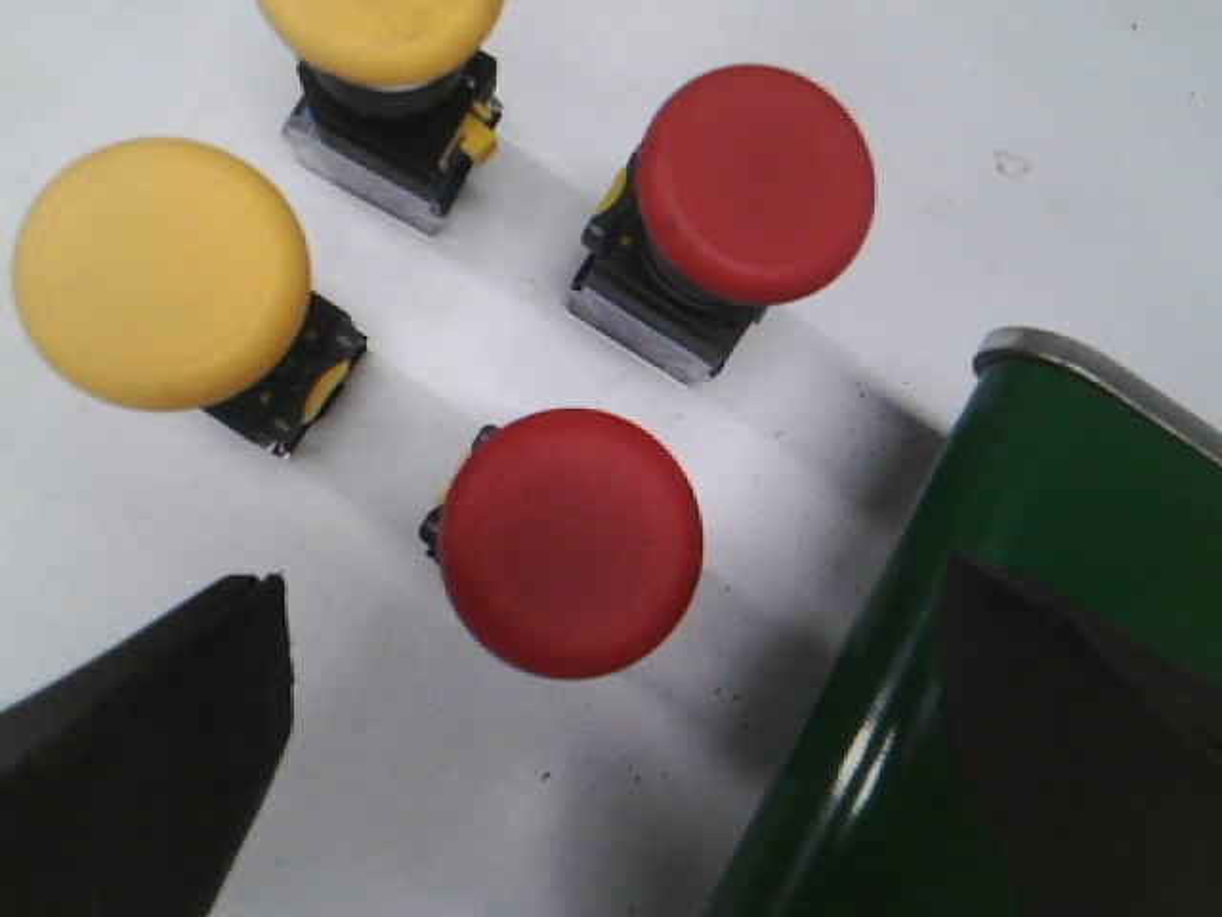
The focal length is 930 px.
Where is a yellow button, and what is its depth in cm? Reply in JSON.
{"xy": [163, 274], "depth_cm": 12.8}
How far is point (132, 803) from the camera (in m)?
0.072
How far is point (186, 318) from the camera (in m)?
0.128
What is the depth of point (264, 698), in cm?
9.3
